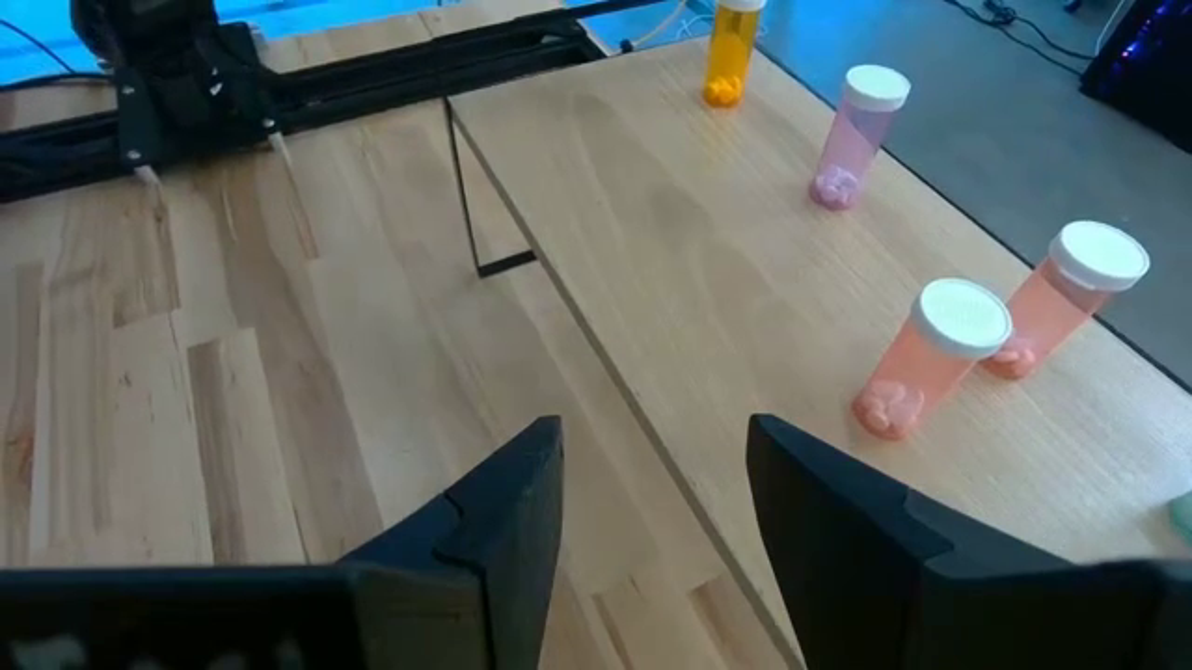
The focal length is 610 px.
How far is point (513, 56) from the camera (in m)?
0.63
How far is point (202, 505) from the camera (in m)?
0.34
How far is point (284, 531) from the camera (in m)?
0.34
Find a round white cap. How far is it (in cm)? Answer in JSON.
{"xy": [1103, 259], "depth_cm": 19.2}
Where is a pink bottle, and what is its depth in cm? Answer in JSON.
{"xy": [954, 334], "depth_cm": 17.1}
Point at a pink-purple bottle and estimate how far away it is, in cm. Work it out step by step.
Position in the image: (876, 84)
Edge pixels: (825, 205), (883, 68)
Apparent span = √((883 − 825)² + (205 − 68)²) = 149 px
Physical span ≈ 6.4 cm
Depth = focal length × physical span / apparent span = 610 × 6.4 / 149 = 26.2 cm
